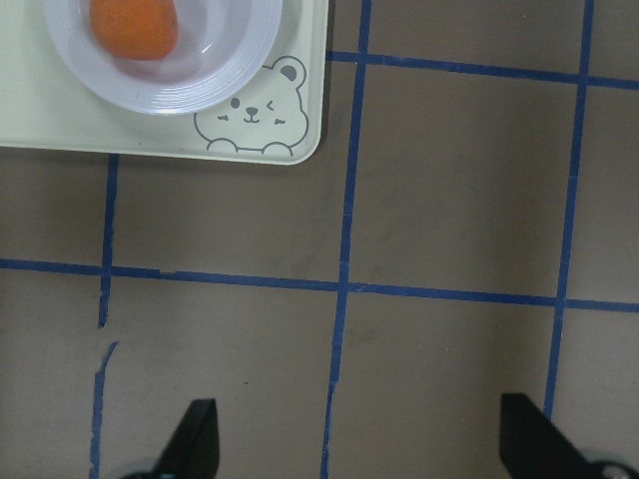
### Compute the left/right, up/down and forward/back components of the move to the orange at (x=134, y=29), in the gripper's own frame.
It's 17.7 centimetres left, 21.4 centimetres up and 27.1 centimetres forward in the gripper's frame.

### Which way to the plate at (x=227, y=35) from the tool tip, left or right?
The plate at (x=227, y=35)? left.

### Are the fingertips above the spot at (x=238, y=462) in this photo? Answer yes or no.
Yes.

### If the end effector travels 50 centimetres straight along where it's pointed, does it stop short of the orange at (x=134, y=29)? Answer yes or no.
no

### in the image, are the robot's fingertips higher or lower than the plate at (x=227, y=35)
The robot's fingertips are lower in the image.

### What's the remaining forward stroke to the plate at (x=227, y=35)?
Still 33.5 centimetres.

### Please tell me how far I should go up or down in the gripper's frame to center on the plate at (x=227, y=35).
In the tool frame, the vertical correction needed to align with the plate at (x=227, y=35) is 22.8 centimetres up.

